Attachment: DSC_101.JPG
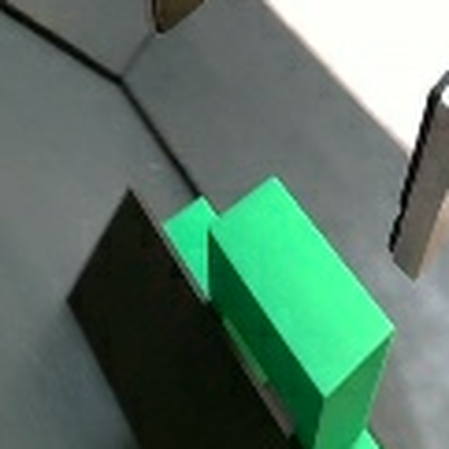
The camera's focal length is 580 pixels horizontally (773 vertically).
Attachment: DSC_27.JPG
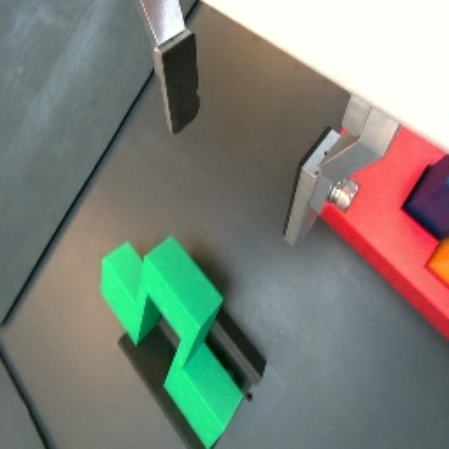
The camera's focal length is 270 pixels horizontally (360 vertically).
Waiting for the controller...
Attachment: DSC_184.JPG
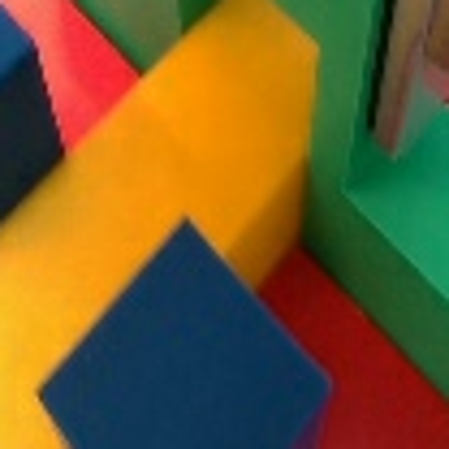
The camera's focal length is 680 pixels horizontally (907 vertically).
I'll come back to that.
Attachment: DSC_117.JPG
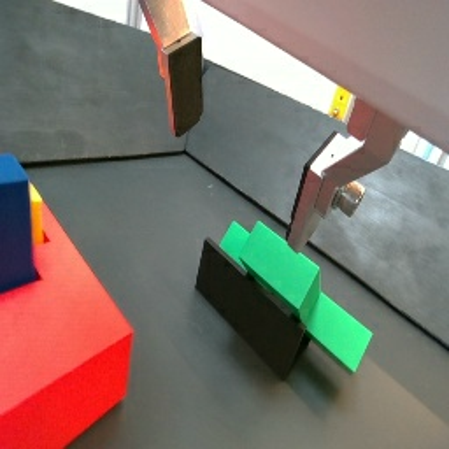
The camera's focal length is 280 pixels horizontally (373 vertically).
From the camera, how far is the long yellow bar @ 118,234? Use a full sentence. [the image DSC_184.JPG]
The long yellow bar @ 118,234 appears at a camera distance of 13.7 centimetres.
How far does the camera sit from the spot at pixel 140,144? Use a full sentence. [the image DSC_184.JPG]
The range from the camera to the spot at pixel 140,144 is 14.5 centimetres.
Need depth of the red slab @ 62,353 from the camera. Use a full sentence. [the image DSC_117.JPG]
Looking through the camera, the red slab @ 62,353 is about 15.2 centimetres away.
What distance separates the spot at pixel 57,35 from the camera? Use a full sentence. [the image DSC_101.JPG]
The estimated depth of the spot at pixel 57,35 from the camera is 51.9 centimetres.
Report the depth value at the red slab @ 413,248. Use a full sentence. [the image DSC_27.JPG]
Seen from the camera, the red slab @ 413,248 lies at a depth of 20.5 centimetres.
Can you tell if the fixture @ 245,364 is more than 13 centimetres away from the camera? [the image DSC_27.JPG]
yes
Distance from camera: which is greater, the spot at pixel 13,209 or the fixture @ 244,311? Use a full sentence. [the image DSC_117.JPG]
Of the spot at pixel 13,209 and the fixture @ 244,311, the one with the larger depth is the fixture @ 244,311.
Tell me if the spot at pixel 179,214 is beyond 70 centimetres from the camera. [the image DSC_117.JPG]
no
